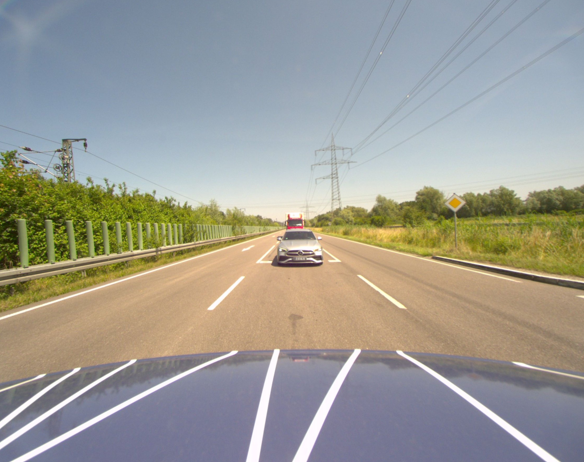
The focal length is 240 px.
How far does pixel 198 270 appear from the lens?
31.3ft

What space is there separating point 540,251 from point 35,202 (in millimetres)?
18944

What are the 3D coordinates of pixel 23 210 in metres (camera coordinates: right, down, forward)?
(-9.44, -0.73, 7.75)

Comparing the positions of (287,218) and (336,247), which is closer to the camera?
(336,247)

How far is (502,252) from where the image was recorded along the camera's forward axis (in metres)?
10.8

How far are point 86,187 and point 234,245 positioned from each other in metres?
12.2

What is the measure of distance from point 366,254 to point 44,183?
1612 cm

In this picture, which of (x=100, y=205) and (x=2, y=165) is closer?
(x=2, y=165)

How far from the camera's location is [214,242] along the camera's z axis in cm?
1922

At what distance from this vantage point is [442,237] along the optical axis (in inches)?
601

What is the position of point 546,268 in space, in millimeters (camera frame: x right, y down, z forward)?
(7159, 1059, 7287)

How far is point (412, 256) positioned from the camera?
12.8 m

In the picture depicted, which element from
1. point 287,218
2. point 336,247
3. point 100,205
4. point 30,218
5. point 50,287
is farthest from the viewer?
point 287,218

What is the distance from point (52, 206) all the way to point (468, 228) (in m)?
20.4

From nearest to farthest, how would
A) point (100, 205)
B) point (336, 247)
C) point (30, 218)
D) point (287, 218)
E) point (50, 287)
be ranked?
point (50, 287), point (30, 218), point (100, 205), point (336, 247), point (287, 218)

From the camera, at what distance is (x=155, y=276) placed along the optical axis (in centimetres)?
851

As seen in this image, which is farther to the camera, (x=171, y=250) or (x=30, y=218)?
(x=171, y=250)

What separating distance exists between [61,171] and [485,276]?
24.6 m

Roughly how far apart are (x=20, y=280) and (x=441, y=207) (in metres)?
14.4

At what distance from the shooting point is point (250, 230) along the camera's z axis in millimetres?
37179

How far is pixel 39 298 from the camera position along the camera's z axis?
5.61 metres

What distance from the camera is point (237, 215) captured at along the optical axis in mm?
41085

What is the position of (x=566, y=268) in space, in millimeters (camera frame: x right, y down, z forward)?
(8375, 1162, 7920)
